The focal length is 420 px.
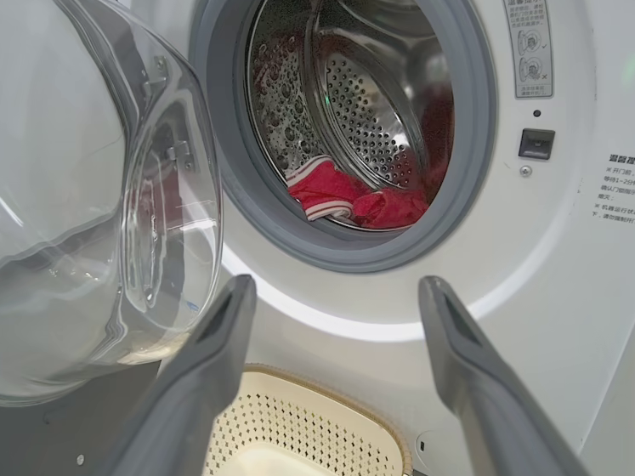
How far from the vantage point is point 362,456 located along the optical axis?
1.633 feet

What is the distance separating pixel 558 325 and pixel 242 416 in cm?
41.7

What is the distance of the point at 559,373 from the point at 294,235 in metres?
0.298

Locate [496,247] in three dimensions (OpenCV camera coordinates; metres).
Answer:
(0.150, 0.008, 0.351)

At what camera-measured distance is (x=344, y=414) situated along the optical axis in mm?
499

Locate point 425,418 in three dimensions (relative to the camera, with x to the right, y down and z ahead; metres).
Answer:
(0.125, 0.208, 0.465)

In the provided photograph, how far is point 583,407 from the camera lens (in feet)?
1.162

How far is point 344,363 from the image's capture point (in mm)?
495

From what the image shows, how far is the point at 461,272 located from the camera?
37.8cm

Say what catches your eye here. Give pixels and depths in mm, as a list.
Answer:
- steel drum [362,114]: 770 mm

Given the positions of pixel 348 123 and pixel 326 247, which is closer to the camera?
pixel 326 247

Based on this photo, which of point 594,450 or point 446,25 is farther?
point 594,450

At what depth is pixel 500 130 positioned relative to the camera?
1.036 feet

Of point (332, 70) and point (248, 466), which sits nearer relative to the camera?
point (248, 466)

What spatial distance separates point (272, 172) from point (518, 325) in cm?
33.6

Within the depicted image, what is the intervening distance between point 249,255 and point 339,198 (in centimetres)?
13.4

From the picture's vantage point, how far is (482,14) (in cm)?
29.1

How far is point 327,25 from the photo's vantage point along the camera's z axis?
734 mm
